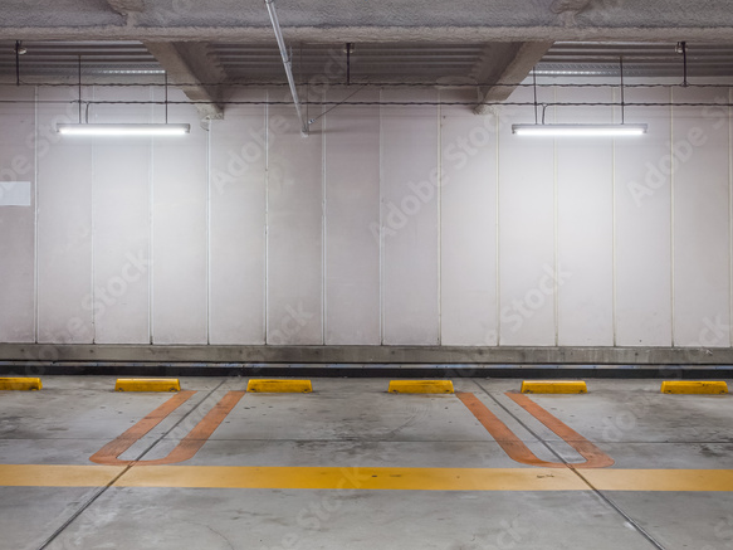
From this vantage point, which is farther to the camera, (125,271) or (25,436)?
(125,271)

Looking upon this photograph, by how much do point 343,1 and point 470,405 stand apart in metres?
4.92

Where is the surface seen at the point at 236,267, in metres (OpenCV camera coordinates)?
(-2.19, -0.12, 10.65)

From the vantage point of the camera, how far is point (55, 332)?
10667 mm

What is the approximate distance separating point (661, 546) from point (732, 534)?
55 cm

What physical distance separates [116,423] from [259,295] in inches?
164

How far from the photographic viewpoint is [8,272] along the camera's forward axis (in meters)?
10.7

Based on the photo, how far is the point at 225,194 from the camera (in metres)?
10.7

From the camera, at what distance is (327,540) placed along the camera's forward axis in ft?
11.9

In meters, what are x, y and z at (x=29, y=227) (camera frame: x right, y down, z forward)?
(-5.75, -0.81, 10.71)

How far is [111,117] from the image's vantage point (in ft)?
35.6

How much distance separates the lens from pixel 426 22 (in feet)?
20.8

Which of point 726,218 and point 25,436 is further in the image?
point 726,218

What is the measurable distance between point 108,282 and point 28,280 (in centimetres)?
137

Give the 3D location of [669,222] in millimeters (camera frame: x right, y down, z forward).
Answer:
(5093, -885, 10779)

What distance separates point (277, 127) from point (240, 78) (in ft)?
3.27

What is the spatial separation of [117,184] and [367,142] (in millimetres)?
4312

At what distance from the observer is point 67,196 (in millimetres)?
10741

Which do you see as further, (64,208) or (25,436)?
(64,208)

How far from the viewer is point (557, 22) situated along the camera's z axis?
633 cm

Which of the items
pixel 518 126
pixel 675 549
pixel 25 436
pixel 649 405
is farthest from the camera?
pixel 518 126

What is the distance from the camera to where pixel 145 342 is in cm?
1068

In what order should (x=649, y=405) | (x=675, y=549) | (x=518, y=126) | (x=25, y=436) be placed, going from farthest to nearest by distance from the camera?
(x=518, y=126)
(x=649, y=405)
(x=25, y=436)
(x=675, y=549)
